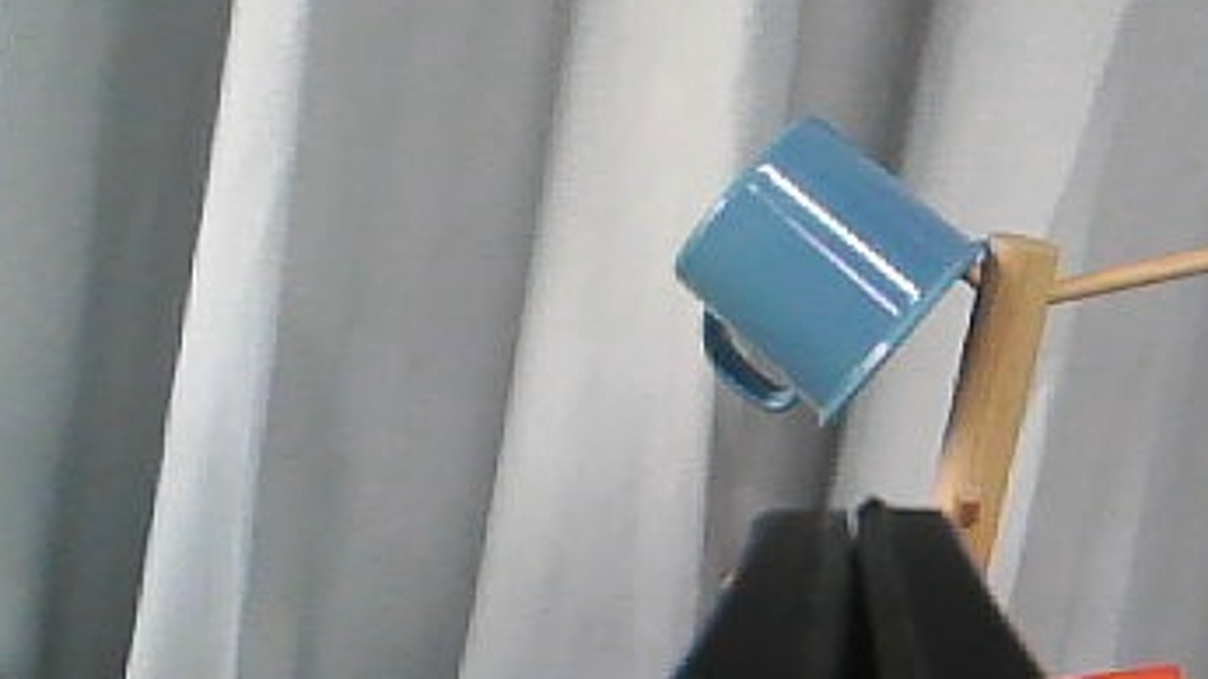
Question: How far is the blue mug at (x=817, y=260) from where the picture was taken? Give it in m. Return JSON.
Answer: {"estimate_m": 0.489}

